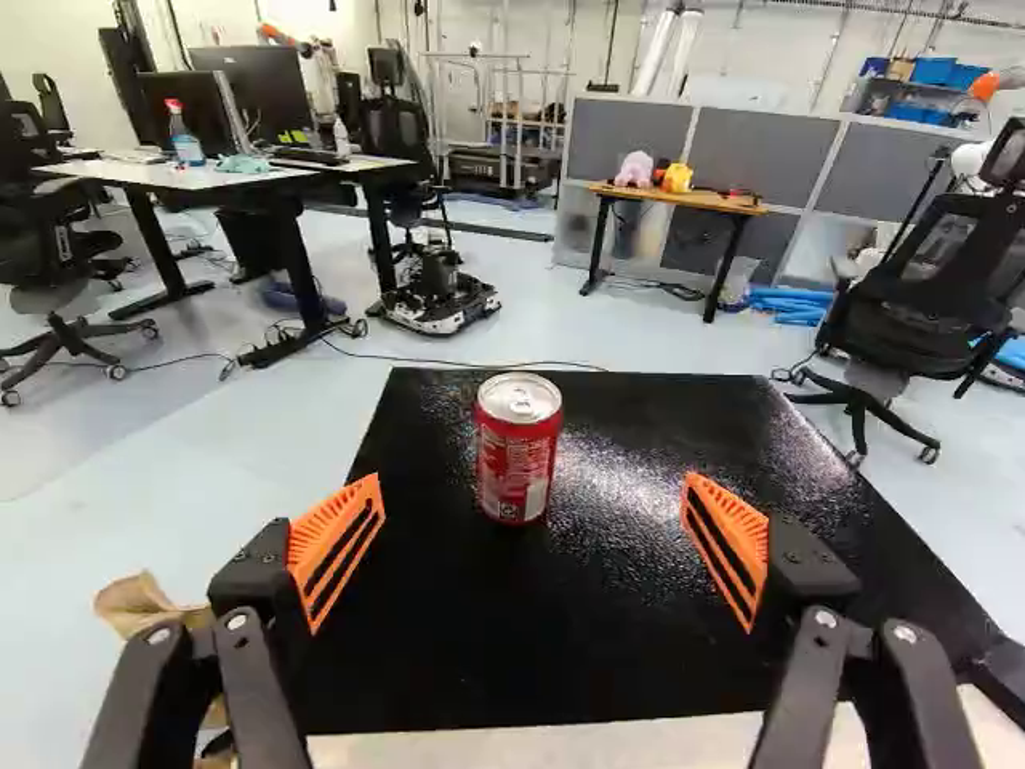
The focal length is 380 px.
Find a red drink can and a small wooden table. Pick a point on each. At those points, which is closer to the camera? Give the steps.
Red drink can: at (519, 450), depth ~ 25.5 cm
Small wooden table: at (679, 199), depth ~ 225.6 cm
Comparison: 25.5 < 225.6
Closer to the camera: red drink can
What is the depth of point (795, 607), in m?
0.110
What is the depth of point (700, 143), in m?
2.550
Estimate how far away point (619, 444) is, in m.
0.380
